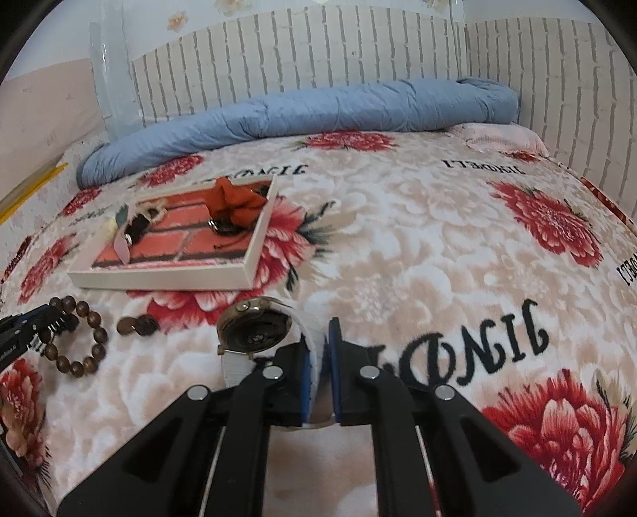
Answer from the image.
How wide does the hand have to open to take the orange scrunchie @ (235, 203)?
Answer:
Maybe 5 cm.
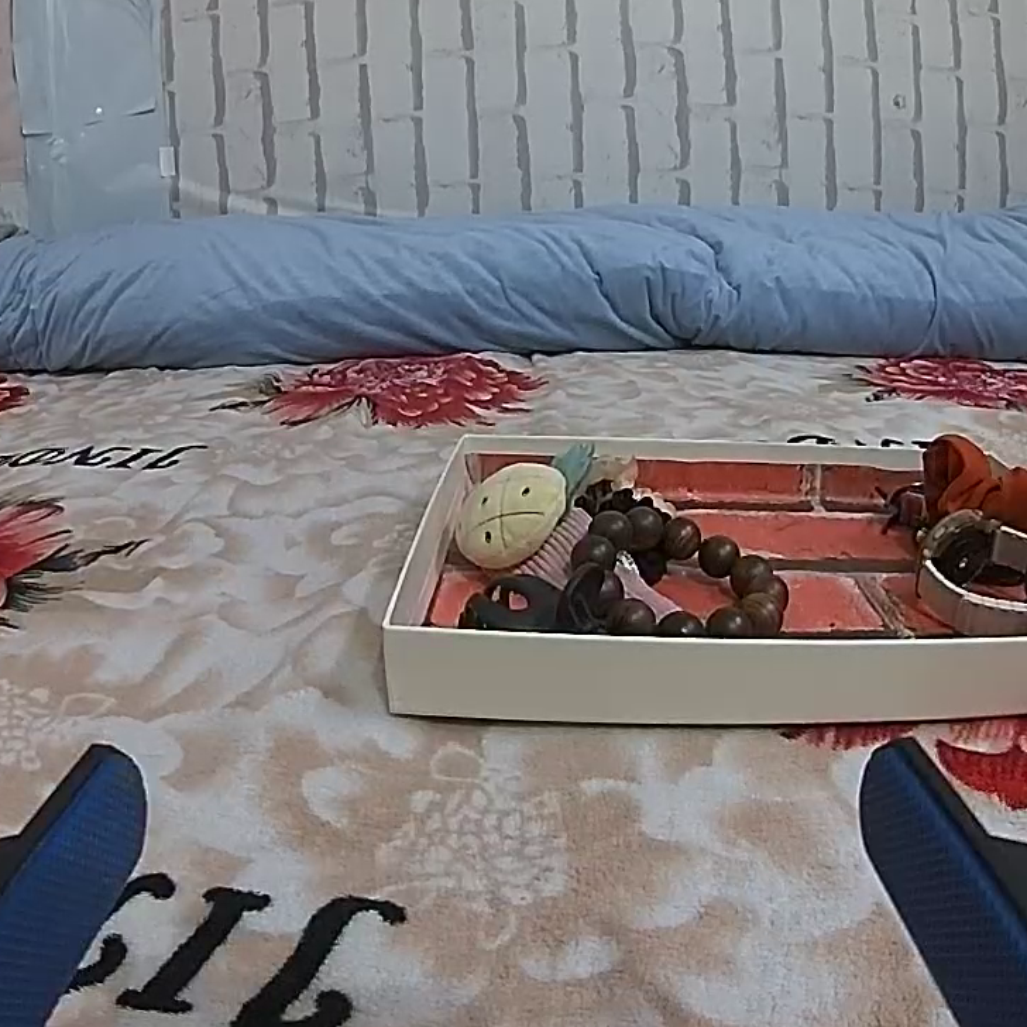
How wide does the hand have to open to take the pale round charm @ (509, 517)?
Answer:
Maybe 5 cm.
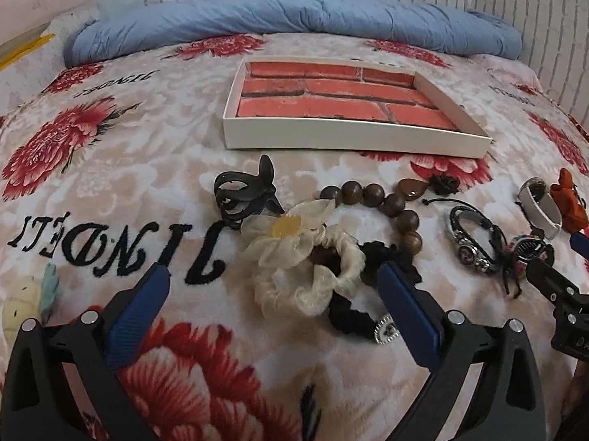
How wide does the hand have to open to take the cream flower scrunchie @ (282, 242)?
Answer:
Maybe 6 cm.
